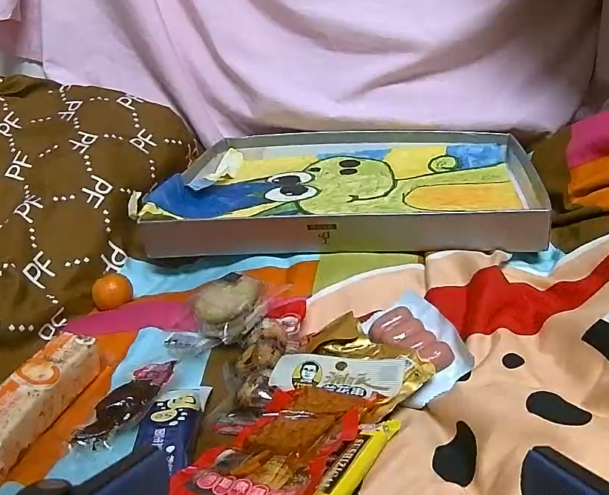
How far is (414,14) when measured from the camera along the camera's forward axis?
643 millimetres

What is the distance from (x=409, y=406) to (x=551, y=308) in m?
0.132

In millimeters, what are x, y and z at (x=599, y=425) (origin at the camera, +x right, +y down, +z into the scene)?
(143, 83, 229)

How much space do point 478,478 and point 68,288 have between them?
37.5 cm

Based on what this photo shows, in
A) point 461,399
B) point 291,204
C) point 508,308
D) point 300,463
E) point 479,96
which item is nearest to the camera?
point 300,463

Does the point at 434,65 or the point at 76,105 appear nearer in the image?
the point at 76,105

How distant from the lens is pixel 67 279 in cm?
46.2

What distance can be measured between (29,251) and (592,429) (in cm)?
45.9

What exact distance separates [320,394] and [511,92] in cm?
49.8

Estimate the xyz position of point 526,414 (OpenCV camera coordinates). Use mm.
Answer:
(114, 84, 257)

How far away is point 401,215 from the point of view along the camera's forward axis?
420 millimetres

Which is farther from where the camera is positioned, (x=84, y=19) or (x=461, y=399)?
(x=84, y=19)

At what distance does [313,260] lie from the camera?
452mm

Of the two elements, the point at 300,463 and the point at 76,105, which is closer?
the point at 300,463

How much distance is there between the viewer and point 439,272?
0.412 metres

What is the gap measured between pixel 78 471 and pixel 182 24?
0.584 m

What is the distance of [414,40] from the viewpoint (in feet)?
2.098

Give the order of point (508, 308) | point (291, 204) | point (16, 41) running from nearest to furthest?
point (508, 308) → point (291, 204) → point (16, 41)

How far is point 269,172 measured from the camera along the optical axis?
653 mm

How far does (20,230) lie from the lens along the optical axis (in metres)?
0.466

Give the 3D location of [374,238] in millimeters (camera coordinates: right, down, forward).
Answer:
(56, -7, 438)

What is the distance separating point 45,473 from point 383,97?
1.821 ft

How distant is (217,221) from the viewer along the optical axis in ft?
1.502
